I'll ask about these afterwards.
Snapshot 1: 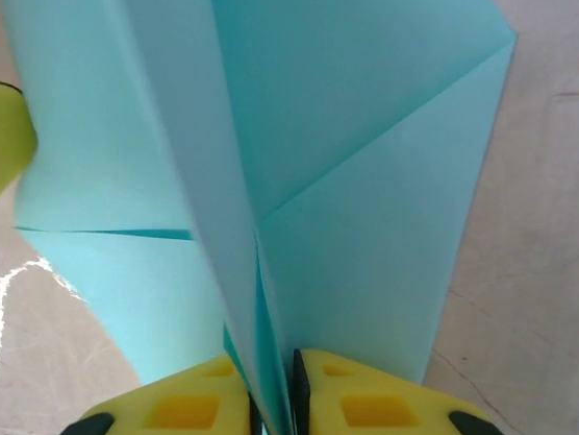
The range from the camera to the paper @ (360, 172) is 77 mm.
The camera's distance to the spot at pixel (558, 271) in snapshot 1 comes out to 72 mm.
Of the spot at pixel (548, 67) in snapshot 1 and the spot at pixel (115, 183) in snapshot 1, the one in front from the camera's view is the spot at pixel (548, 67) in snapshot 1.
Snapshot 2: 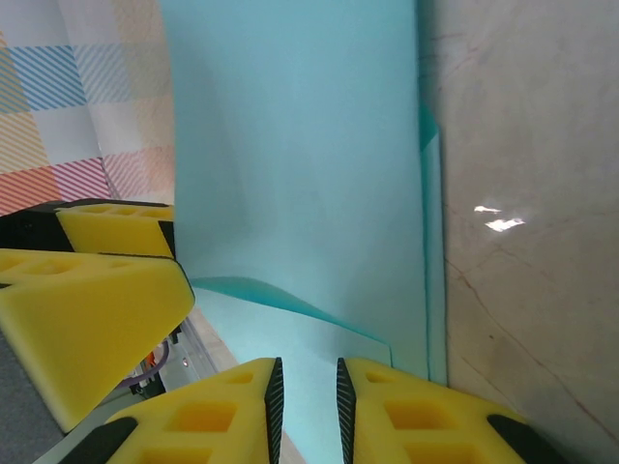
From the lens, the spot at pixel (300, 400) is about 127 mm away.
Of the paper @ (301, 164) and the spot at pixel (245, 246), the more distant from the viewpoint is the spot at pixel (245, 246).
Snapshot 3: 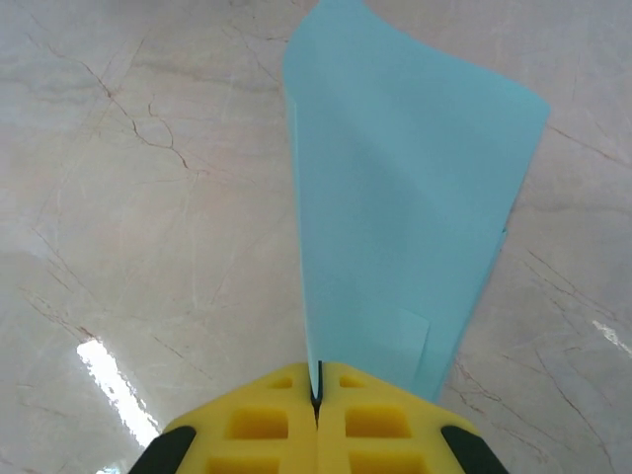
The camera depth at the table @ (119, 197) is 142 mm.
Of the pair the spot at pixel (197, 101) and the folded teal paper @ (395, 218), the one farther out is the spot at pixel (197, 101).
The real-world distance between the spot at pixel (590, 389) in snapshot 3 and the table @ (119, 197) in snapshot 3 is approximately 164 mm.
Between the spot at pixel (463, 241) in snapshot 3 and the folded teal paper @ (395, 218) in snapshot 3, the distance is 23 mm.
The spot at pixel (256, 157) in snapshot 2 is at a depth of 100 mm.
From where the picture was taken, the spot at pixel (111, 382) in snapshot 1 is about 117 mm away.
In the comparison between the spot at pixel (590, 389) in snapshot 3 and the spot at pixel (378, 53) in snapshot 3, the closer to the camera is the spot at pixel (590, 389) in snapshot 3.
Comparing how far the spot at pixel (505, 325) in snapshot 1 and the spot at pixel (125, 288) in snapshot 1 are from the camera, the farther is the spot at pixel (125, 288) in snapshot 1.
